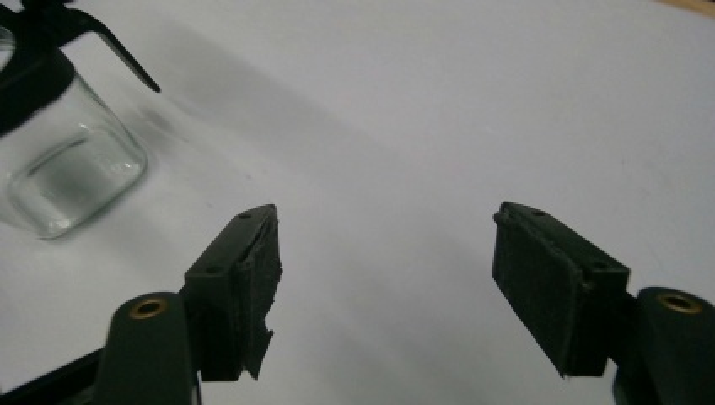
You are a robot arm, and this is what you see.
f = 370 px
> Where in the image can you see the jar?
(59, 161)
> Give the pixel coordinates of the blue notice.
There isn't a blue notice in this view.
